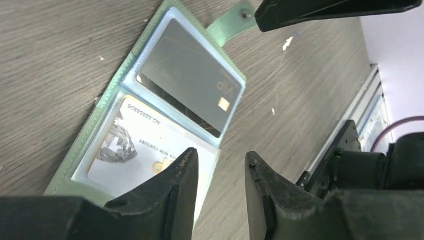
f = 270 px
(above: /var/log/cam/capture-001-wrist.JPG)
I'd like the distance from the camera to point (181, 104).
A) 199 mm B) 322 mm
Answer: A
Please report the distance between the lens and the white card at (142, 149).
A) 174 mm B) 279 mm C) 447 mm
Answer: A
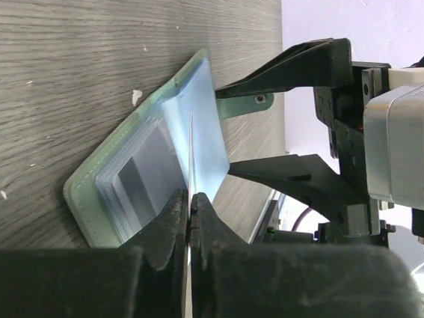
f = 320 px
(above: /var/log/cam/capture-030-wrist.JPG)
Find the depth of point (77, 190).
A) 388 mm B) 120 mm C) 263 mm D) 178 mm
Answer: B
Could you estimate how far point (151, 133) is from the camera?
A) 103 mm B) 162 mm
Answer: B
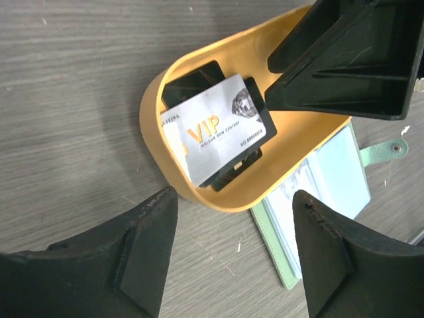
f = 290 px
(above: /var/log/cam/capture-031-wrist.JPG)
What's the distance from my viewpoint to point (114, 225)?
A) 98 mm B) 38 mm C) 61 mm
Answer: A
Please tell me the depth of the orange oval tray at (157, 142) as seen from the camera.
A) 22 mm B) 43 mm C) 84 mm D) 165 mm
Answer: D
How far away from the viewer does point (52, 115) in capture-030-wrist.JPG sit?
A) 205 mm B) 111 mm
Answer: B
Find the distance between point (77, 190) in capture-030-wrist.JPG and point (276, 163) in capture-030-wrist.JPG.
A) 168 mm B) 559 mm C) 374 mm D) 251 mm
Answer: A
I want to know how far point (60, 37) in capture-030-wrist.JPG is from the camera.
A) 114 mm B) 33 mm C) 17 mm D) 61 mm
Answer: A
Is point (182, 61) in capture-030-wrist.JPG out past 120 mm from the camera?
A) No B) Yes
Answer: B
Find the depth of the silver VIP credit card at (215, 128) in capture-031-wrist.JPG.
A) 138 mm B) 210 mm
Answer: B
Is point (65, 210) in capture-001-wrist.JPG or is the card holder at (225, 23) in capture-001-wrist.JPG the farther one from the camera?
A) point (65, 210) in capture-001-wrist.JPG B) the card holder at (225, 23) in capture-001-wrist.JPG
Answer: B
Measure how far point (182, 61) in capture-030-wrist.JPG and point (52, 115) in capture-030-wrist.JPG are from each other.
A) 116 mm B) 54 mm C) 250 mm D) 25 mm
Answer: A
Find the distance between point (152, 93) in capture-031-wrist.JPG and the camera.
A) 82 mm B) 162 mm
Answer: B
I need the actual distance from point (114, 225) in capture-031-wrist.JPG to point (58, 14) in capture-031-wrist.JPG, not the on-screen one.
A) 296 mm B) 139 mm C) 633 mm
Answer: B
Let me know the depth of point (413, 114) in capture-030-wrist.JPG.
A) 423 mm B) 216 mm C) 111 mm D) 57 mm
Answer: C
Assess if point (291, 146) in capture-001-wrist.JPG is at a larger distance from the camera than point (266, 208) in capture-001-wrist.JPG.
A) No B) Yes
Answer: B
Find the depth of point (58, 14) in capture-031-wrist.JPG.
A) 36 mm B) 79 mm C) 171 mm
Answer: C
